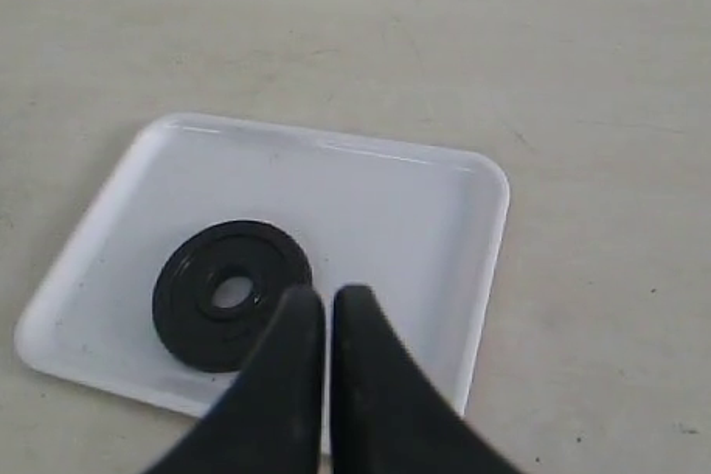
Q: Is the target, the white tray at pixel (402, 219), left or right of where the fingers are?
A: right
Q: Along the line the hand is pointing, how far ahead of the fingertips does the white tray at pixel (402, 219) lie in cm?
A: 31.4
